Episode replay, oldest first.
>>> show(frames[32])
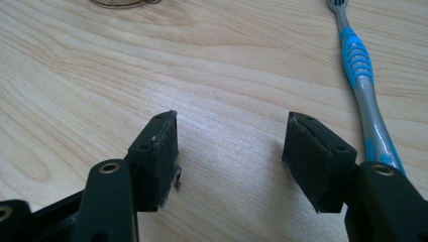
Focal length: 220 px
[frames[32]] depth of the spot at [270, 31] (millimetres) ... 154
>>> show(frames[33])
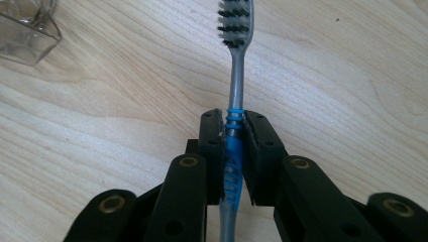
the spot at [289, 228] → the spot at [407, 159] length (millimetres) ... 131
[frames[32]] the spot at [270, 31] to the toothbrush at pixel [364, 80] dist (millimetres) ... 69
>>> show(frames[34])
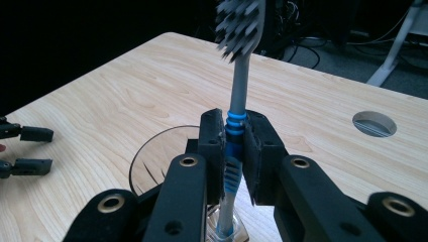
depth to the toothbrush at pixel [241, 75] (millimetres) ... 86
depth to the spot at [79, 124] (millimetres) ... 384
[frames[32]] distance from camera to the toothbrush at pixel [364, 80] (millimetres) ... 118
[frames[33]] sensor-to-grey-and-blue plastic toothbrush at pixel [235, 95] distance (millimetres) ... 97
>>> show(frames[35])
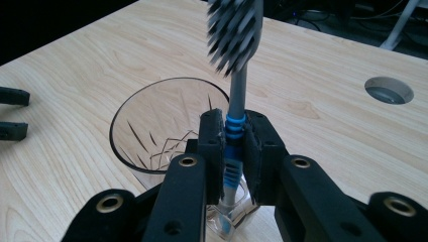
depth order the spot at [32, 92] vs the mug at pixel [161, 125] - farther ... spot at [32, 92]
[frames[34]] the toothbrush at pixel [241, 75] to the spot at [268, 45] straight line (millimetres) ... 1664
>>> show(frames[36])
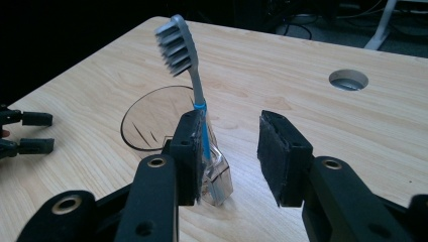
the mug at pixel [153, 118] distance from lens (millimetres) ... 229
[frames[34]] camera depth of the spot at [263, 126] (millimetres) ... 88
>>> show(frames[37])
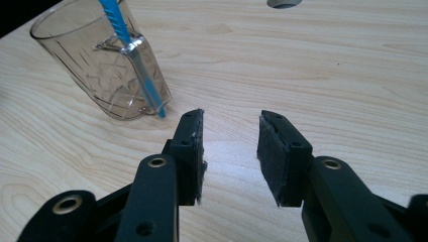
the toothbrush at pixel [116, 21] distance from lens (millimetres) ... 151
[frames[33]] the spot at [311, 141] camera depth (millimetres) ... 144
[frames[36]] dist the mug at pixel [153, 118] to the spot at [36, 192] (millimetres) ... 210
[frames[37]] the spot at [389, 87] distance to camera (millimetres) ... 191
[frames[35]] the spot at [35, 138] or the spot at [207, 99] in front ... spot at [207, 99]
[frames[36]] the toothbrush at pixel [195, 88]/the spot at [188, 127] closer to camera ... spot at [188, 127]
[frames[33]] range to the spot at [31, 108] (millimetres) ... 143
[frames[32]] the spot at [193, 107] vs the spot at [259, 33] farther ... spot at [259, 33]
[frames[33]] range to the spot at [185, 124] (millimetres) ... 143
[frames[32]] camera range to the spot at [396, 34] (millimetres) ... 153
